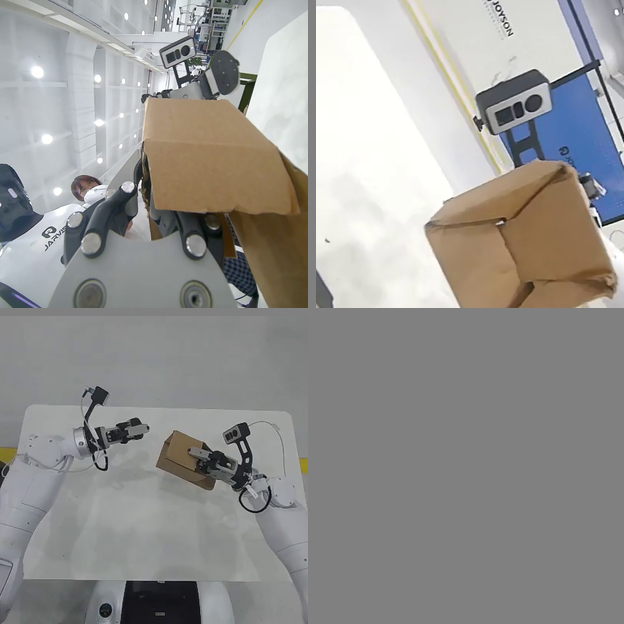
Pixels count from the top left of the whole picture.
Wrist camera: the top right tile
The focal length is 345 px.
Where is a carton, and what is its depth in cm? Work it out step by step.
Location: (519, 253)
Opposite edges: (448, 283), (593, 219)
Size in pixels = √((593 - 448)² + (283 - 219)²) = 158 px
Physical size ≈ 8.5 cm
Depth = focal length × physical size / size in pixels = 345 × 8.5 / 158 = 18.6 cm
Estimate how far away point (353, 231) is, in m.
0.413
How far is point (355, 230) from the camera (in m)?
0.415
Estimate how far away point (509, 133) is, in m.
0.354
